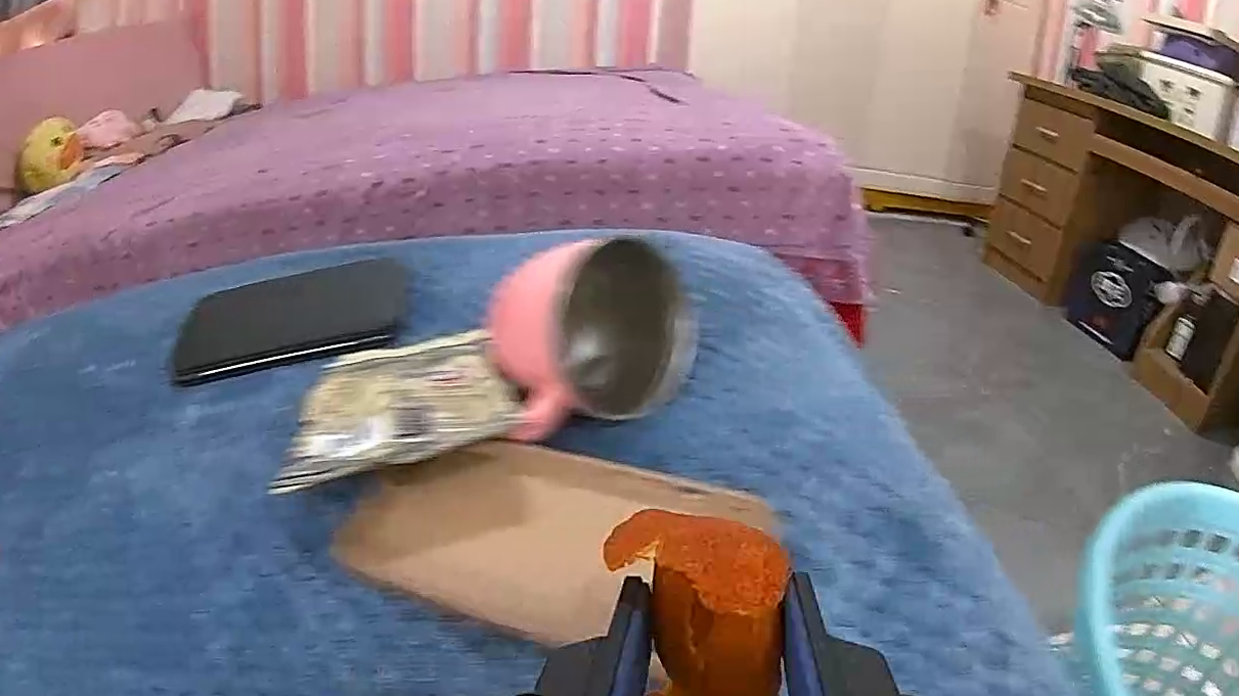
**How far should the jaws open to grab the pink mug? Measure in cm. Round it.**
9 centimetres

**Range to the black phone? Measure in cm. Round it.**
31 centimetres

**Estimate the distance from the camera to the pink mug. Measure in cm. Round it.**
30 centimetres

